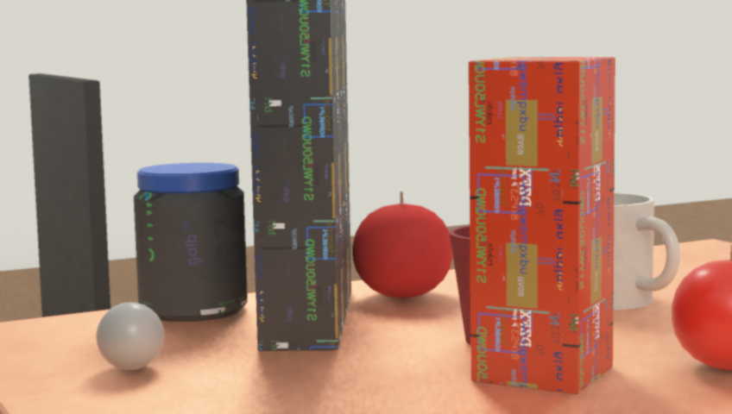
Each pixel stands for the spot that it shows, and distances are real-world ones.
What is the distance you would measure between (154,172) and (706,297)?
405 millimetres

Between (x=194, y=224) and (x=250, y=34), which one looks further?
(x=194, y=224)

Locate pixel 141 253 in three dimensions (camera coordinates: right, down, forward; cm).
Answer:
(-16.7, 3.4, 96.7)

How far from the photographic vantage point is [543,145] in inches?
29.38

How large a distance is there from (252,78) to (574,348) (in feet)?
0.89

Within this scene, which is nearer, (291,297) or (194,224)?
(291,297)

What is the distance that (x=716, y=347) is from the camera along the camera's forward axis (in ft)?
2.56

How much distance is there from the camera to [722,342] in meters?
0.78

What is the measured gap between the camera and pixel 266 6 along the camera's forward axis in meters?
0.84

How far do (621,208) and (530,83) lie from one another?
0.813ft

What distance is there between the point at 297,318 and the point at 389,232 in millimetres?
154

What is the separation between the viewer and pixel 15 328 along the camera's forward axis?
0.95 meters

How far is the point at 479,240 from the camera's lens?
77.3cm

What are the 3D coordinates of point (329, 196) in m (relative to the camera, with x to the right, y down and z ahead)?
(-0.024, -0.007, 0.855)

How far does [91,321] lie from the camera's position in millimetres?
970

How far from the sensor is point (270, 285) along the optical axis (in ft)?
2.84
